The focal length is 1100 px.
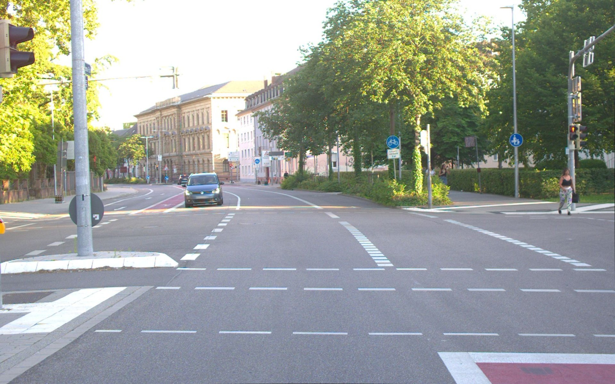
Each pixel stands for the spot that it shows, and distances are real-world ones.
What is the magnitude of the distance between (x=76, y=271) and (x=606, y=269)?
845cm

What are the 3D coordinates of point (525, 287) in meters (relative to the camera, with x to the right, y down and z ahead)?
(2.94, 1.32, 14.64)

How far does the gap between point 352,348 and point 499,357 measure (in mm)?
1265

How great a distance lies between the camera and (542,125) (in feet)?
168

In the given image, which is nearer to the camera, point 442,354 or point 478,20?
point 442,354

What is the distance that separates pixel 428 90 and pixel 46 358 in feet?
121

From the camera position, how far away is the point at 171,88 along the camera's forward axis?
43.8 m

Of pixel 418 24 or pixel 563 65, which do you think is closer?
pixel 418 24

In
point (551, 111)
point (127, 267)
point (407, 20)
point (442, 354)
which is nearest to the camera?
point (442, 354)

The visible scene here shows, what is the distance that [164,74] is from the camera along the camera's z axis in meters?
43.6

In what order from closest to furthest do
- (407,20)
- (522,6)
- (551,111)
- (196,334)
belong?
1. (196,334)
2. (407,20)
3. (522,6)
4. (551,111)

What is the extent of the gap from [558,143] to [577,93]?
4026mm

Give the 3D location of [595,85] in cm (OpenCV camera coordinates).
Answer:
(1243, -435, 4696)

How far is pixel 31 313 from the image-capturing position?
11.8 metres

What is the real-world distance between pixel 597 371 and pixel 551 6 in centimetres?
5024

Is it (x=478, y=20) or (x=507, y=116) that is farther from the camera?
(x=507, y=116)

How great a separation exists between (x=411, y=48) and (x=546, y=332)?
33428 mm

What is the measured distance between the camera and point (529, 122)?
51.2 m

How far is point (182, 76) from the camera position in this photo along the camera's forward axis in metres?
43.7

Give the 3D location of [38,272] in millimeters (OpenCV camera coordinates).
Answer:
(-4245, 1334, 17429)

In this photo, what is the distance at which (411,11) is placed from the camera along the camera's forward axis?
148ft

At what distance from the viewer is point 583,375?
828 cm

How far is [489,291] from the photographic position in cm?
1420
